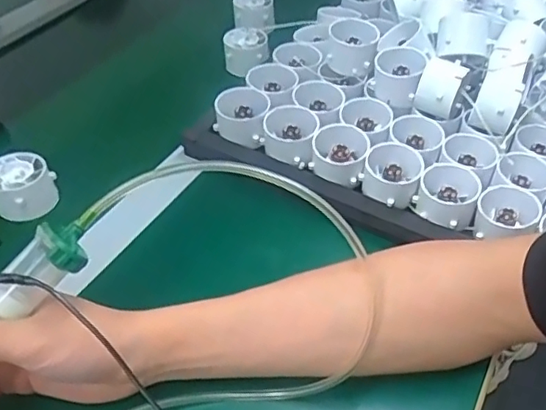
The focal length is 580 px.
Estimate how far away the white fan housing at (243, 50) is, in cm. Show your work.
Endpoints: (242, 28), (242, 77)
True size ≈ 5.8 cm
Size in the image = 77 - 28 = 49 px
Distance from the camera = focal length × true size / size in the image = 580 × 5.8 / 49 = 68.7 cm
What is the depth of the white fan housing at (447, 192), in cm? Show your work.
Endpoints: (458, 165), (439, 225)
True size ≈ 5.4 cm
Size in the image = √((458 - 439)² + (225 - 165)²) = 63 px
Distance from the camera = focal length × true size / size in the image = 580 × 5.4 / 63 = 49.7 cm
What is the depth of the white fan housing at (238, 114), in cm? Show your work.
Endpoints: (248, 86), (249, 148)
True size ≈ 5.8 cm
Size in the image = √((249 - 248)² + (148 - 86)²) = 62 px
Distance from the camera = focal length × true size / size in the image = 580 × 5.8 / 62 = 54.3 cm
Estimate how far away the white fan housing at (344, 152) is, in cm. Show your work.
Endpoints: (343, 123), (343, 186)
True size ≈ 5.6 cm
Size in the image = 186 - 123 = 63 px
Distance from the camera = focal length × true size / size in the image = 580 × 5.6 / 63 = 51.6 cm
